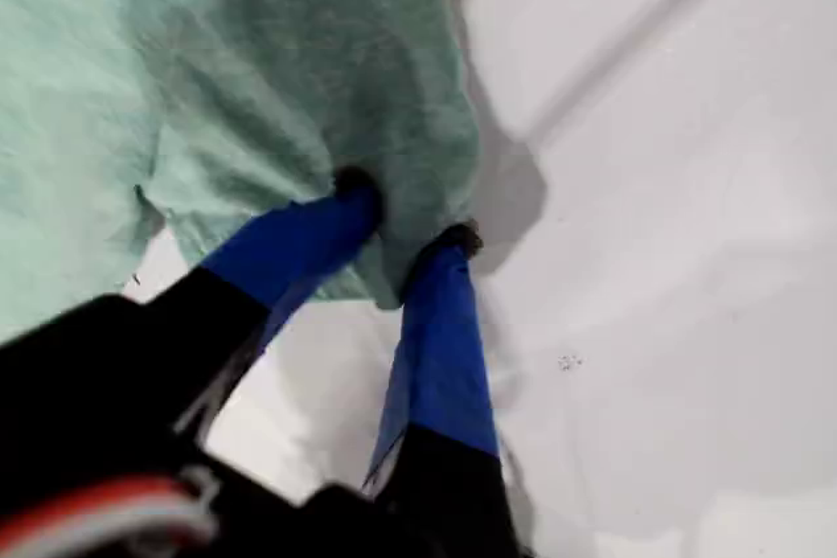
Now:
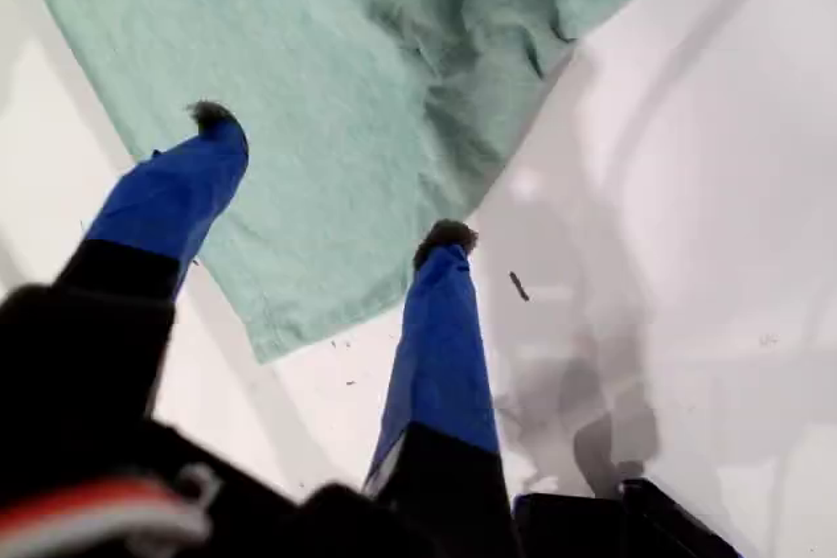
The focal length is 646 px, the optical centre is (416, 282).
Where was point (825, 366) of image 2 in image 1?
[576, 302]
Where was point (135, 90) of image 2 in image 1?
out of view
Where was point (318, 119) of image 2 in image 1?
out of view
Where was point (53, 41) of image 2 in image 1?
out of view
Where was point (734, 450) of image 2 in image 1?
[532, 421]
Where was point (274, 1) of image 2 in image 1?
out of view
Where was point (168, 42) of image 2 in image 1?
out of view
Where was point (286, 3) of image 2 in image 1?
out of view
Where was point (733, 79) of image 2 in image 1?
out of view
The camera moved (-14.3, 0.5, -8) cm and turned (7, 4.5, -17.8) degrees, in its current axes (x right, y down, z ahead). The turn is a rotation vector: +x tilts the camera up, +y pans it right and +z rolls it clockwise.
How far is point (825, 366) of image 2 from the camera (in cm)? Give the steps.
In image 1: (576, 302)
Lens distortion: small
Corrected for the turn = (576, 302) rotated by (-7, -4.5, 17.8) degrees = (500, 420)
Disparity in x = 500 - 825 = -325 px
Pixels from centre = 500 - 416 = 84 px
Depth = (focal length × move right - pixels from centre × move ahead) / disparity = (646 × (-14.3) - 84 × (-8)) / (-325) = (-9237.8 - (-672)) / (-325) = -8565.8 / (-325) = 26.4 cm
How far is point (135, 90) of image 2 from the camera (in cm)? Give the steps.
In image 1: out of view, so can't triangulate
Depth ≈ 32.3 cm
